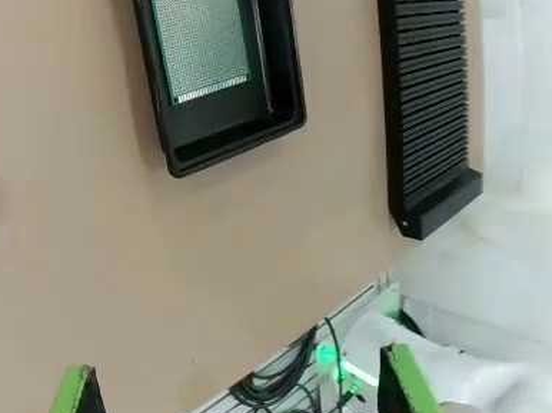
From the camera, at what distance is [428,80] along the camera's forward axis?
58.7 centimetres

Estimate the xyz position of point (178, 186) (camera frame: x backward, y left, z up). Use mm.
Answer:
(-384, 74, 15)

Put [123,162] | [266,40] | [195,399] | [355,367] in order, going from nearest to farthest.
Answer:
[123,162], [266,40], [195,399], [355,367]

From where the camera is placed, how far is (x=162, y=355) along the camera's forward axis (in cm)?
40.3

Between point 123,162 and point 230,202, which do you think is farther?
point 230,202

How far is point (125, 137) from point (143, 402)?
8.55 inches

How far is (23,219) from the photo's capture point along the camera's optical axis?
11.83 inches

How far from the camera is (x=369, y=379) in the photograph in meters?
0.805

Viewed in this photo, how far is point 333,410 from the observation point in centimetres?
87.0

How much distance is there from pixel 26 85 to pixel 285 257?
28.8 centimetres

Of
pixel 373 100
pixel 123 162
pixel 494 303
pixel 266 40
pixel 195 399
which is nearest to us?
pixel 123 162

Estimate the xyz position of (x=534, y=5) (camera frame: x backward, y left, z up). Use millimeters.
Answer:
(-1453, -844, 653)

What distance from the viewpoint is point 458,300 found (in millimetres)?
1947

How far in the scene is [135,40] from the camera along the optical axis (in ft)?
1.091

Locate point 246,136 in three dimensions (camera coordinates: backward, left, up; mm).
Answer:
(-394, 22, 54)

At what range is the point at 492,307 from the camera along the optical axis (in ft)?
6.051

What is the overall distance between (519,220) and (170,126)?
1660mm

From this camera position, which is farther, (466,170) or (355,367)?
(355,367)

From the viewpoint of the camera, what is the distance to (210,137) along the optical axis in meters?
0.388

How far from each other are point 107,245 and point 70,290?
0.137 feet

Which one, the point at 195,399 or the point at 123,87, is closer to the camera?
the point at 123,87

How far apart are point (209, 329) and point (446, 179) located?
0.390 metres

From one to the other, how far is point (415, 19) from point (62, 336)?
480 millimetres
